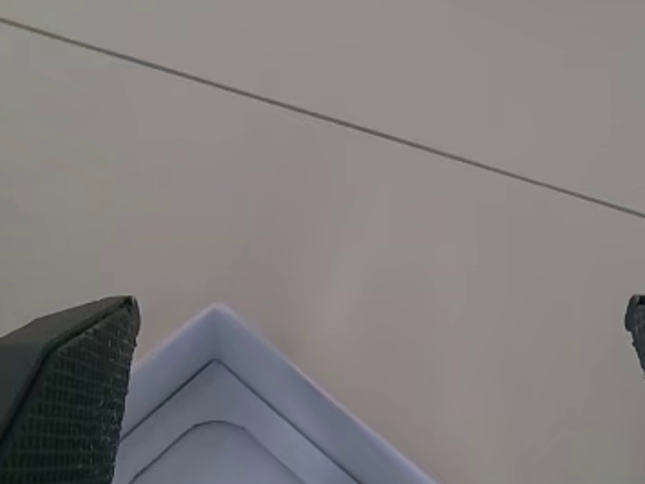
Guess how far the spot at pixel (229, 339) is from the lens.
175 mm

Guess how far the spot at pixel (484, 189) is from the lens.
240 mm

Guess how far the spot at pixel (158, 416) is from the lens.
173 mm

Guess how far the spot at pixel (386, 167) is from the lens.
242 mm

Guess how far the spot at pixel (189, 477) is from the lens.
165 mm

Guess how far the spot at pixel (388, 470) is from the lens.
161 mm

